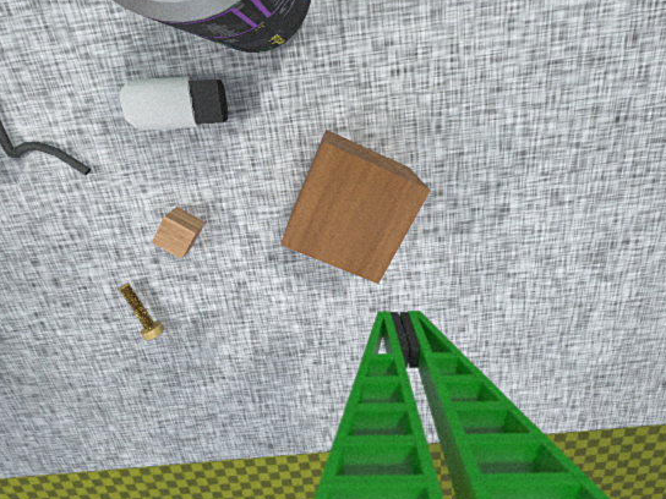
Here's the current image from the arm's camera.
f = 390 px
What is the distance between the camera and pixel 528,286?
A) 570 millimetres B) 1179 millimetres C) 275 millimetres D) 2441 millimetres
C

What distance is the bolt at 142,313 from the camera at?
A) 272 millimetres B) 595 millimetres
A

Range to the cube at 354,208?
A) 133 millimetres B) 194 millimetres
B

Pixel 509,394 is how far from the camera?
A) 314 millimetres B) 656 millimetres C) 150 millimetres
A

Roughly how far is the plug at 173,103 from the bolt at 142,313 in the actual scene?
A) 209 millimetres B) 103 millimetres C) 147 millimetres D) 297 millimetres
C

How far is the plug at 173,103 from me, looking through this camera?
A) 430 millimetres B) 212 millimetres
B

